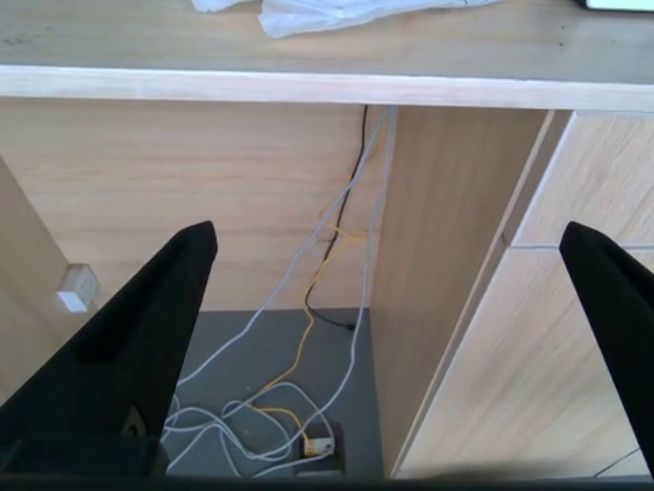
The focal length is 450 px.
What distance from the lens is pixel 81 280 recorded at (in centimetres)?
110.1

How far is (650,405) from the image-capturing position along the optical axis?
3.40 inches

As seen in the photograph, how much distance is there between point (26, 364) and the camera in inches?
37.71

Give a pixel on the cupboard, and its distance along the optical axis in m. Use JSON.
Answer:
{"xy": [632, 348], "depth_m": 0.093}

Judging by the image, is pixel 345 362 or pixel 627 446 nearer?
pixel 627 446

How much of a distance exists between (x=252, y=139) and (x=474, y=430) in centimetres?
63.7

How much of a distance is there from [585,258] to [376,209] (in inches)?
34.03

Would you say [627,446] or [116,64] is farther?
[627,446]

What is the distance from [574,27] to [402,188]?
0.47 metres

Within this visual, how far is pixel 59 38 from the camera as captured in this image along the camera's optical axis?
0.28m

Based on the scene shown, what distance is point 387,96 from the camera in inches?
10.93

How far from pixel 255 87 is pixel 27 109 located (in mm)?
744

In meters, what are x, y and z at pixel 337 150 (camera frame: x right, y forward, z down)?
(0.020, 0.870, -0.182)

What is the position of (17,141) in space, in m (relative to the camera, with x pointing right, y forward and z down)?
(-0.570, 0.867, -0.192)

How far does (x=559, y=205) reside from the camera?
352 millimetres

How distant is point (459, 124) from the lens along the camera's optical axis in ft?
1.56

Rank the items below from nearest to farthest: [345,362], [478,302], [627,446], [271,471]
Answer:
[478,302]
[627,446]
[271,471]
[345,362]

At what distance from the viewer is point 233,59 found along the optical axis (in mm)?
273
